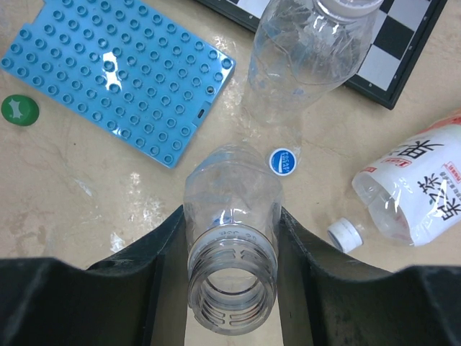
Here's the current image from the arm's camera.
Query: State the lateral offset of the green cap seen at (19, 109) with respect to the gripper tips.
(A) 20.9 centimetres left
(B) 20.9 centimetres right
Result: A
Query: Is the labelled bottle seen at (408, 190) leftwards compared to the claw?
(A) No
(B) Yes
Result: A
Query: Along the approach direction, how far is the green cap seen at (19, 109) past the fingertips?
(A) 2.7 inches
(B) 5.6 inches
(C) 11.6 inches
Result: B
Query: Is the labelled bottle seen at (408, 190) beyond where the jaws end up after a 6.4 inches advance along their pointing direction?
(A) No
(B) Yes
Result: A
